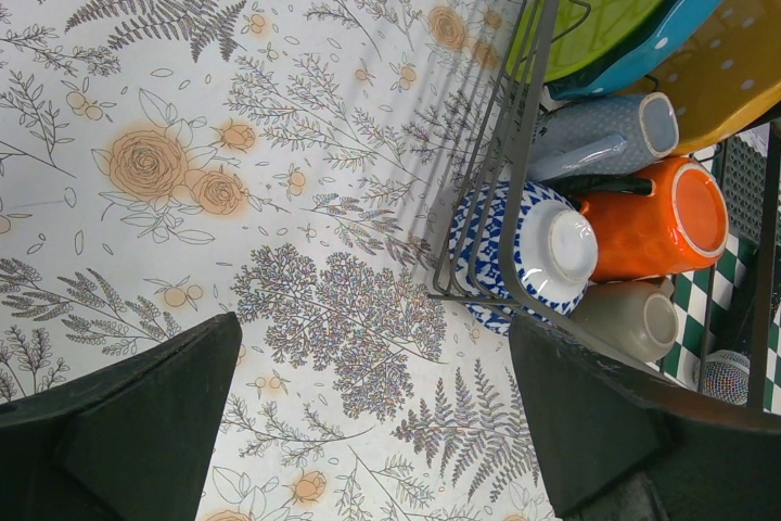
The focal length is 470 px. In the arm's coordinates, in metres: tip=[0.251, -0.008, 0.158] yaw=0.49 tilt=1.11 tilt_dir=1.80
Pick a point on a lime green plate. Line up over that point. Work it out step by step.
Lime green plate: pixel (593, 40)
Spot straight below the gripper: (256, 334)
Gap right in the picture ≈ 0.191 m
Gap up in the picture ≈ 0.196 m
Picture right, in the arm's axes = (cos(yaw), sin(yaw)) = (cos(0.49), sin(0.49)) = (0.882, 0.471)
Picture up, in the arm's axes = (-sin(yaw), cos(yaw)) = (-0.471, 0.882)
Move = gap right × picture right + gap up × picture up = 0.191 × (0.882, 0.471) + 0.196 × (-0.471, 0.882) = (0.076, 0.263) m
Target = tip + move = (0.251, -0.008) + (0.076, 0.263) = (0.327, 0.255) m
Length of the move = √(0.076² + 0.263²) = 0.274 m
Lined up to begin with (within 0.02 m)? 0.274 ≥ 0.02, so no
